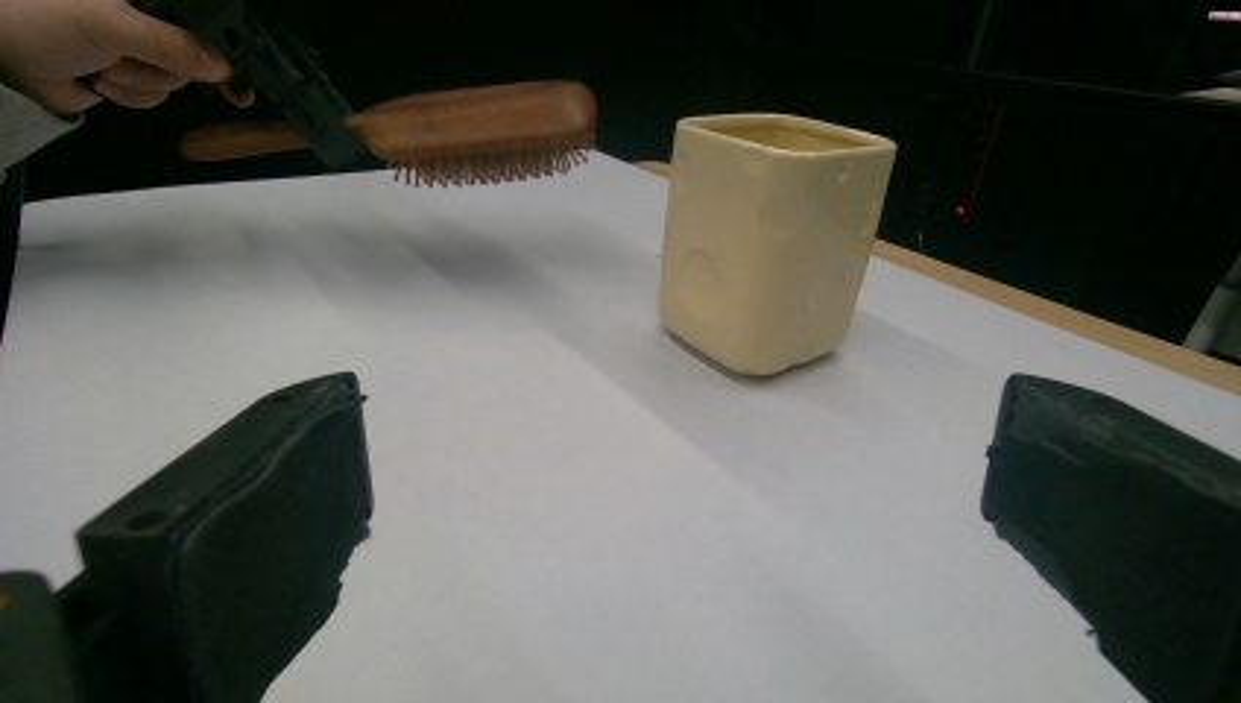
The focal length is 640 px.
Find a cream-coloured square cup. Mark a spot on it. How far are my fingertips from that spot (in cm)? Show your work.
Where the fingertips would meet: at (669, 388), depth ≈ 11.2 cm
Cream-coloured square cup: at (777, 180), depth ≈ 25.6 cm
Ahead = object depth - fingertip depth = 25.6 - 11.2 = 14.4 cm
Right of the fingertips ≈ 5.5 cm
Down from the fingertips ≈ -7.5 cm
Distance = √(ahead² + right² + down²) = √(14.4² + 5.5² + (-7.5)²) = 17.1 cm
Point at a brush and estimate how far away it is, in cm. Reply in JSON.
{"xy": [481, 136], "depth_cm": 35.4}
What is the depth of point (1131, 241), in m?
1.38
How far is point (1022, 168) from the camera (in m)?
1.66
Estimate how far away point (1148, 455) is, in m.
0.07
